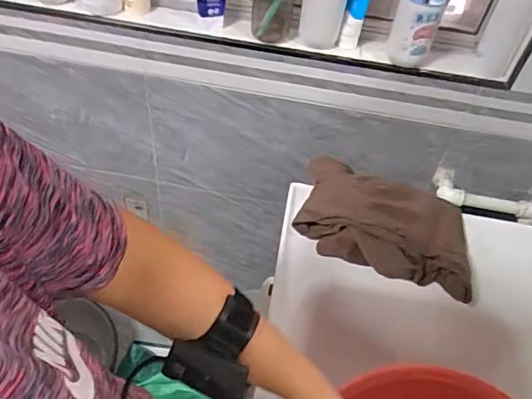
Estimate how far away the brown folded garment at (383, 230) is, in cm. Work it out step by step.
Edges: (292, 220), (472, 282)
Real size: about 31.7 cm
Apparent size = sqrt((472 - 292)^2 + (282 - 220)^2) = 190 px
Focal length: about 480 px
Distance from the camera = focal length * real size / apparent size = 480 * 31.7 / 190 = 80.1 cm
